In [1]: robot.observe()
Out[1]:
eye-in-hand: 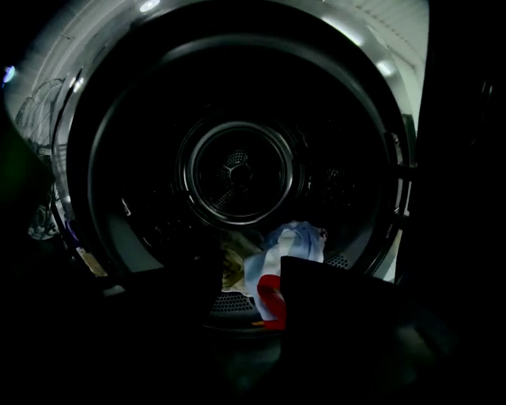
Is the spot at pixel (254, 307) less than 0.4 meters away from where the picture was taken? Yep
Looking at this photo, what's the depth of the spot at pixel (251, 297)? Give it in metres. The spot at pixel (251, 297) appears at a camera distance of 0.184 meters.
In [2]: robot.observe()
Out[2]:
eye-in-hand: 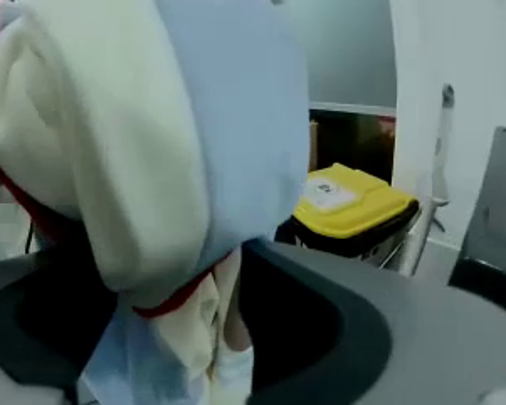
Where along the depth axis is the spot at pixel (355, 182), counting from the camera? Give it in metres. Measured from the camera, the spot at pixel (355, 182) is 0.982 meters away.
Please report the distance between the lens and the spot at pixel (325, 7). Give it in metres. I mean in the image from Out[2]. The depth at the spot at pixel (325, 7) is 1.137 meters.
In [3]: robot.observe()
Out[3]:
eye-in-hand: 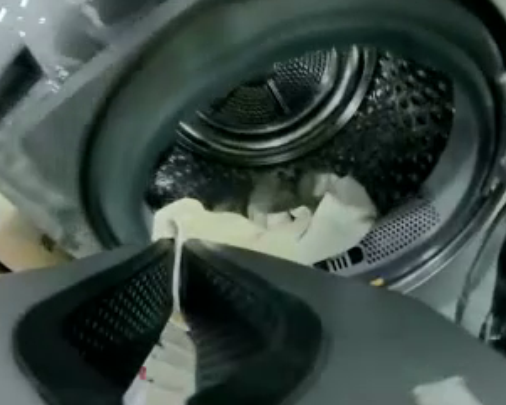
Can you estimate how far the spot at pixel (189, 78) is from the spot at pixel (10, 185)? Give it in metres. A string stretched from the spot at pixel (10, 185) to the spot at pixel (189, 78) would measure 0.230 meters.
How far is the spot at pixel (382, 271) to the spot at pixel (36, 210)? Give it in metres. A straight line from the spot at pixel (382, 271) to the spot at pixel (36, 210) would be 0.456 meters long.
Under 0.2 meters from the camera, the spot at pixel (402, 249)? Nope
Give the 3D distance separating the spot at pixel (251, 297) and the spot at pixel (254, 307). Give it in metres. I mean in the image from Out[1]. Straight-line distance, the spot at pixel (251, 297) to the spot at pixel (254, 307): 0.018 meters.
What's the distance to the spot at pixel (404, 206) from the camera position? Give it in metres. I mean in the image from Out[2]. The picture puts the spot at pixel (404, 206) at a depth of 0.864 meters.
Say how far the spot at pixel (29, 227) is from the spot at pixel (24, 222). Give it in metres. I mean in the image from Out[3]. Straight-line distance, the spot at pixel (29, 227) to the spot at pixel (24, 222): 0.031 meters.
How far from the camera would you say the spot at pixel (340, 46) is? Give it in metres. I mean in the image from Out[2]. The camera is separated from the spot at pixel (340, 46) by 1.202 meters.
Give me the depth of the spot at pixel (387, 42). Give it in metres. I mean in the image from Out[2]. Seen from the camera, the spot at pixel (387, 42) lies at a depth of 1.027 meters.
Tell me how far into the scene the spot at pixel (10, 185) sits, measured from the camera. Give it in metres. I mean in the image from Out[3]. The distance from the camera to the spot at pixel (10, 185) is 0.193 meters.
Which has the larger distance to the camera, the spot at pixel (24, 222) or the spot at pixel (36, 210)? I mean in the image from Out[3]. Seen from the camera, of the spot at pixel (24, 222) and the spot at pixel (36, 210) the further one is the spot at pixel (24, 222).
